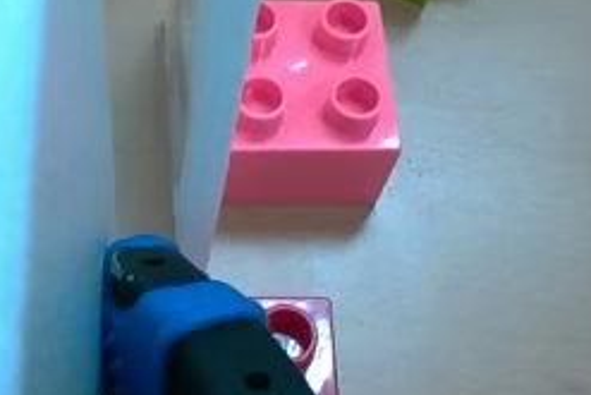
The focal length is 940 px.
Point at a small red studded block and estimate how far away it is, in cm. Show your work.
Location: (314, 140)
Opposite edges: (312, 1), (312, 202)
Apparent size = 202 - 1 = 201 px
Actual size ~ 3.6 cm
Distance = focal length * actual size / apparent size = 940 * 3.6 / 201 = 16.8 cm
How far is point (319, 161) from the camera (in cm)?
16.1
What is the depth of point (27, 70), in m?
0.067
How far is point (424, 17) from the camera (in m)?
0.198
